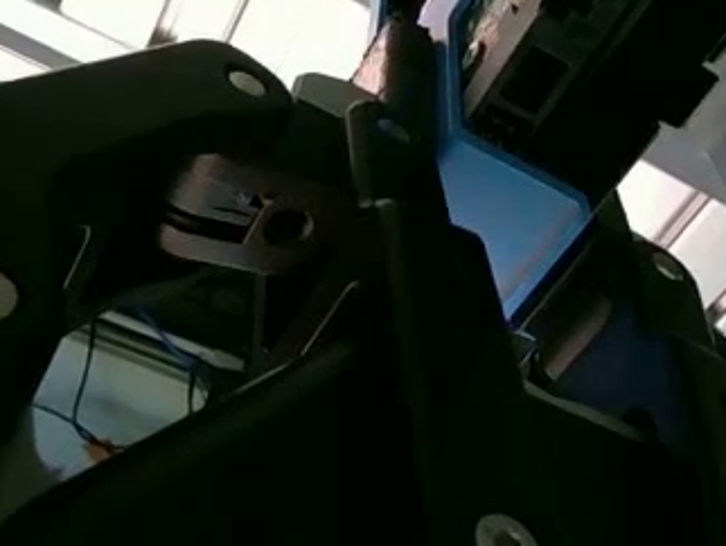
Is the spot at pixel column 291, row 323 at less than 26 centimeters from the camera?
Yes
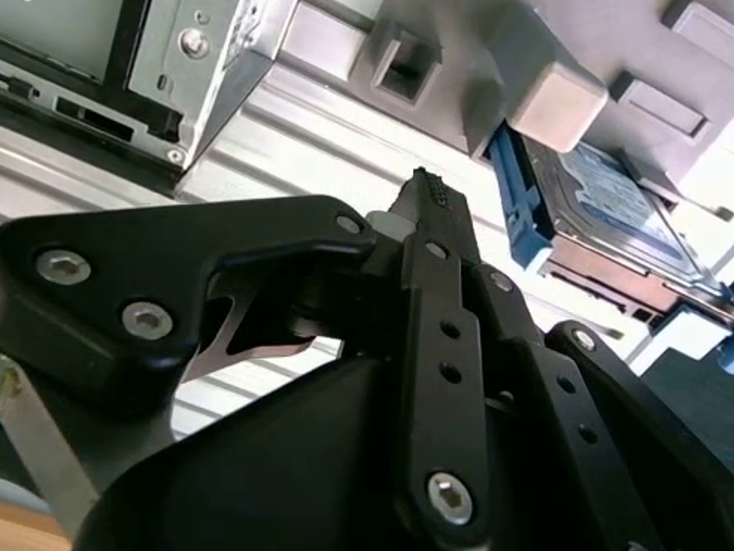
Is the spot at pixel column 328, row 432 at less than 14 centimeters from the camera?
Yes
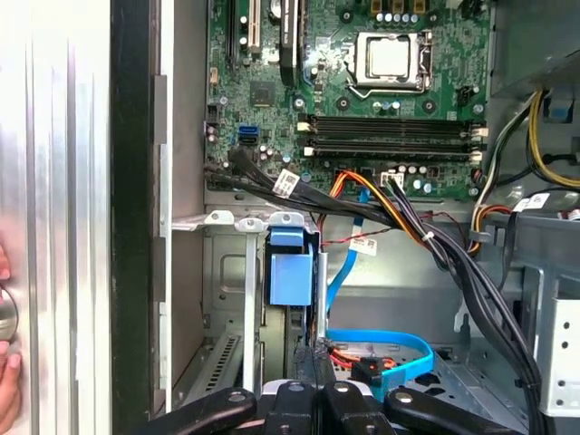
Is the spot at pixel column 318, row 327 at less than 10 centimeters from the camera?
No
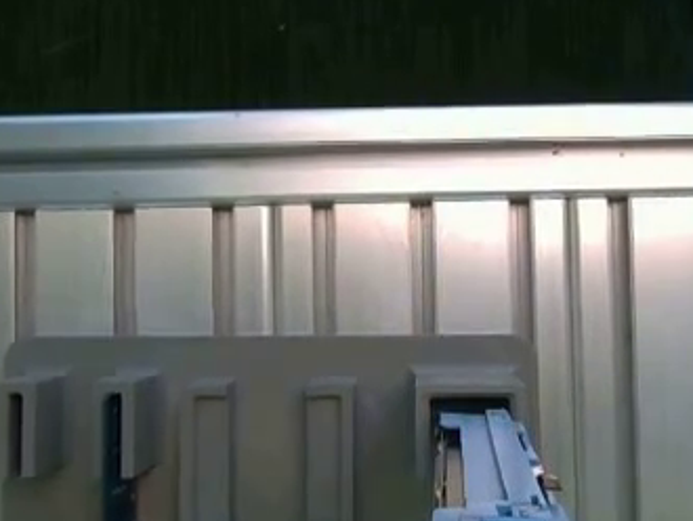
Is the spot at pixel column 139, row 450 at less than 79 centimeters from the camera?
Yes
